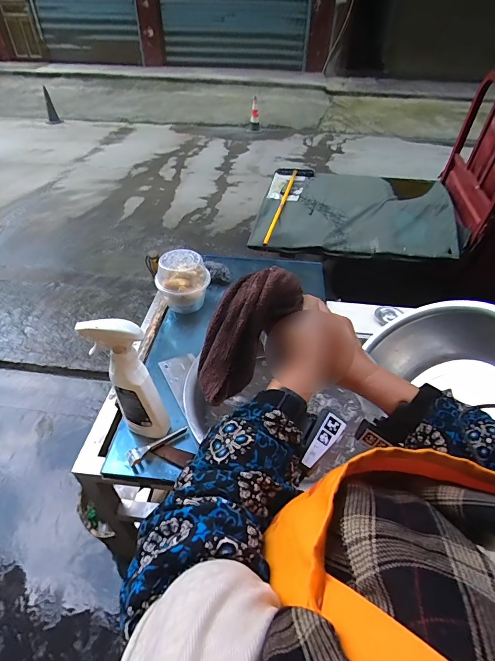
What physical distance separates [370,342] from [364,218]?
1.761 m

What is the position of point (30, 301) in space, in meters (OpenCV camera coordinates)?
(-1.523, -0.204, 2.566)

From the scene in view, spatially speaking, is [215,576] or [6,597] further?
[6,597]

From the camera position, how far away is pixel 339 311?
1.032 m

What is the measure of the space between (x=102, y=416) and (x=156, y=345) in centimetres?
20.2

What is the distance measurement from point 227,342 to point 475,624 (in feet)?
1.030

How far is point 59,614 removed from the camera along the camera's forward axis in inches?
45.65

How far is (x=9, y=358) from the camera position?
203.3 cm

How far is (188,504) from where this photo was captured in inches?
11.21

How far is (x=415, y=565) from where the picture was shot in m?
0.152

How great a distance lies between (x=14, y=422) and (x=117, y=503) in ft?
3.880

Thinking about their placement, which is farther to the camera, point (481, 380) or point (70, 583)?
point (70, 583)

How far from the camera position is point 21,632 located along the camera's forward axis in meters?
1.113

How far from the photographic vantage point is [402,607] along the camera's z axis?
0.465 ft

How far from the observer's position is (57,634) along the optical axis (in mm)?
1118

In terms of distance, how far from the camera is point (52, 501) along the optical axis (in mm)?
1405

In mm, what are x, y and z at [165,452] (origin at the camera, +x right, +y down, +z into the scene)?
(-152, 225, 675)

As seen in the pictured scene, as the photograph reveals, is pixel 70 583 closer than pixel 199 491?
No

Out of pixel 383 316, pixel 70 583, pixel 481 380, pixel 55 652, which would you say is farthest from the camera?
pixel 70 583

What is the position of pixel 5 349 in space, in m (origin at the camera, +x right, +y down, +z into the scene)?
(-1.401, 0.110, 2.109)

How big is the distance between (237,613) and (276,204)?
271.7 cm

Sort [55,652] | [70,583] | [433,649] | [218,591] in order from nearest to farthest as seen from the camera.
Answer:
[433,649] < [218,591] < [55,652] < [70,583]

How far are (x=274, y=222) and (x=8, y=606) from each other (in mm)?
2289
